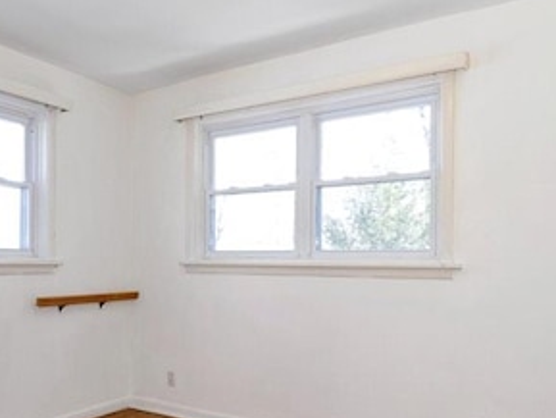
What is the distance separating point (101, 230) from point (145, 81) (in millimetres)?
1182

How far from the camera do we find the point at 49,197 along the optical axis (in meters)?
3.55

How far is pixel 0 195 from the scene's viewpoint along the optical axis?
332 centimetres

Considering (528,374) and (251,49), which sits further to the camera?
(251,49)

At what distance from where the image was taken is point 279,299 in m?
3.63

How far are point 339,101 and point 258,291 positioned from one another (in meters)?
1.33

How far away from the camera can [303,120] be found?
3759 millimetres

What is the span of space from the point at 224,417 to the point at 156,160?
204 cm

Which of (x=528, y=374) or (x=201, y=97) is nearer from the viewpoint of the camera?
(x=528, y=374)

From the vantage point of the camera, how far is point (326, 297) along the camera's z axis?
3.49 metres

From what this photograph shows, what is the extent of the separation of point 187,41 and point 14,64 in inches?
45.1

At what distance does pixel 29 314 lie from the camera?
131 inches

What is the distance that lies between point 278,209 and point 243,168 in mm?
428

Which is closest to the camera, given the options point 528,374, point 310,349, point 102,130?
point 528,374

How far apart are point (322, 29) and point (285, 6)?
1.29 feet

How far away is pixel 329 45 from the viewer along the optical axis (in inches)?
144

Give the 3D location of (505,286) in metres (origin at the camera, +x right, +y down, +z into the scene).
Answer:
(1.15, 0.43, 3.06)

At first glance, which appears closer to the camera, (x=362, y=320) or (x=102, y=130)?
(x=362, y=320)

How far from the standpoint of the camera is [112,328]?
402 centimetres

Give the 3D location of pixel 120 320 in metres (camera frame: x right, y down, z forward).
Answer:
(-1.28, 0.90, 4.11)

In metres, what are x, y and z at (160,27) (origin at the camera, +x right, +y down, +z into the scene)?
(-0.71, -1.05, 3.24)

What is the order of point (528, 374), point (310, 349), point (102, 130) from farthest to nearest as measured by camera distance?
point (102, 130) → point (310, 349) → point (528, 374)

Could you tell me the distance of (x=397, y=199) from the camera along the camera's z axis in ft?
11.3
